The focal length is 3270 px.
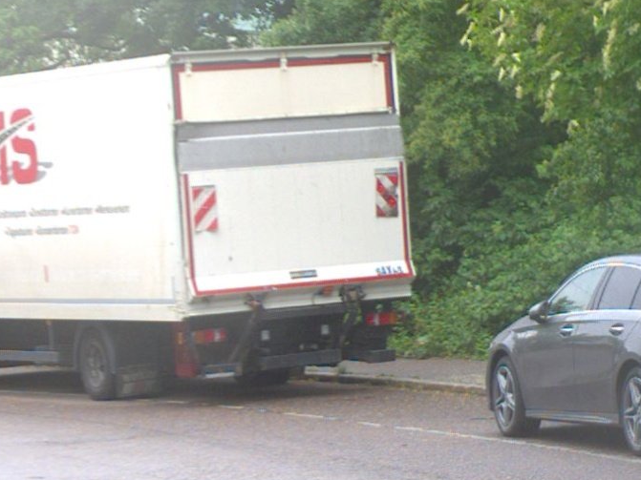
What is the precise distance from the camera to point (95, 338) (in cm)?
3468

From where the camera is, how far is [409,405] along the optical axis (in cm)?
2924

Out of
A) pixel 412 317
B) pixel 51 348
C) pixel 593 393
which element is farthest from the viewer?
pixel 51 348

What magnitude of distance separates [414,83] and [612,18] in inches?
80.5

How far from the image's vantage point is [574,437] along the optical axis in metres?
24.7

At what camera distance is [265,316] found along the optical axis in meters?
32.1

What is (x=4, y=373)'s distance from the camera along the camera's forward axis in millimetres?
37851

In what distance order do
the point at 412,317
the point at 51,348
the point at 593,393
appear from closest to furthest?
the point at 593,393
the point at 412,317
the point at 51,348

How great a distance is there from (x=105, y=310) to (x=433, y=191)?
364 cm

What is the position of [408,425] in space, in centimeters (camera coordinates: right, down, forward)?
(72, 152, 2697)

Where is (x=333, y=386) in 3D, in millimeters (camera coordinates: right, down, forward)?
(130, 1433, 32397)

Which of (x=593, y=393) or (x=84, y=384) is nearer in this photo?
(x=593, y=393)

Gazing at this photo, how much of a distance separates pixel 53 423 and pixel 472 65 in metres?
8.92

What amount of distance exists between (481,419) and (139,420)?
3609 mm

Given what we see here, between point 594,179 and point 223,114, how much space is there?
7.28 meters

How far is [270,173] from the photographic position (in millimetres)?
31574

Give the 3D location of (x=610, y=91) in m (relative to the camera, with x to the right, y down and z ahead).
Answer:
(2.78, -1.42, 31.37)

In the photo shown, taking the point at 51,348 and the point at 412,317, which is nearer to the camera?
the point at 412,317

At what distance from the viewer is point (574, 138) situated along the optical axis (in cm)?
3740

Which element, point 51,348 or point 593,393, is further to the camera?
point 51,348

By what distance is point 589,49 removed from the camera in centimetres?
3197

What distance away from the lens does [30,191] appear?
34.9m

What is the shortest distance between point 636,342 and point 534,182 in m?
13.8
